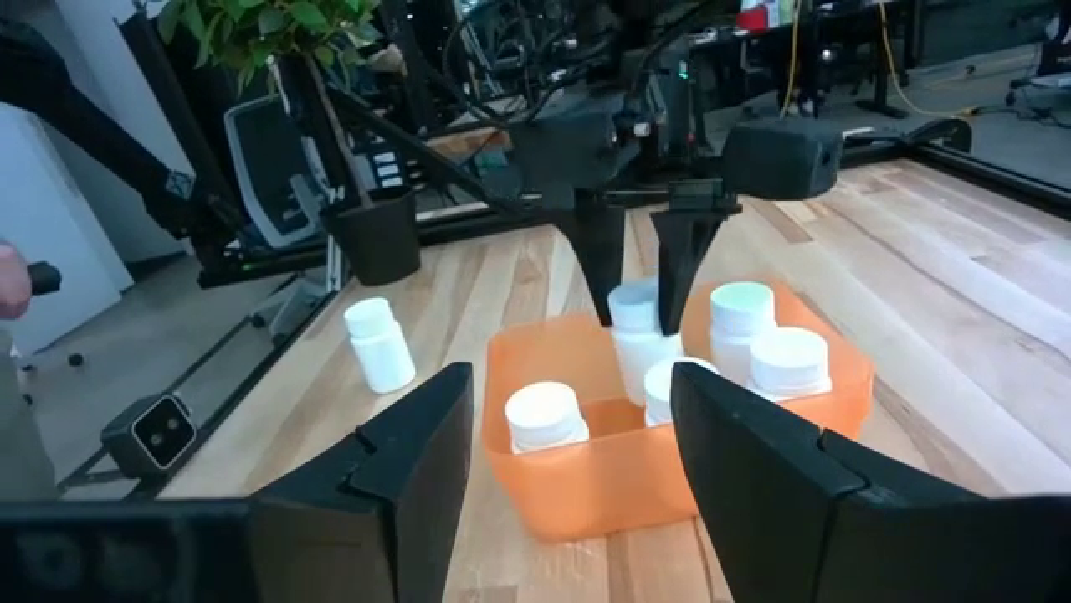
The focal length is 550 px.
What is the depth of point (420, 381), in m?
0.454
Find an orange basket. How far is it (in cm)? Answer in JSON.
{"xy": [596, 486], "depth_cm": 25.4}
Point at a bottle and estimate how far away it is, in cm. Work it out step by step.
Location: (377, 337)
Edge pixels: (363, 300), (395, 388)
Span in pixels = √((395 - 363)² + (388 - 300)²) = 94 px
Real span ≈ 7.6 cm
Distance = focal length · real span / span in pixels = 550 · 7.6 / 94 = 44.5 cm
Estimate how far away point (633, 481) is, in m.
0.254
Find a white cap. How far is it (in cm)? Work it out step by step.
Location: (742, 300)
Edge pixels: (712, 310), (774, 307)
Span in pixels = √((774 - 712)² + (310 - 307)²) = 62 px
Real span ≈ 3.0 cm
Distance = focal length · real span / span in pixels = 550 · 3.0 / 62 = 26.6 cm
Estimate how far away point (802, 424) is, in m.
0.078
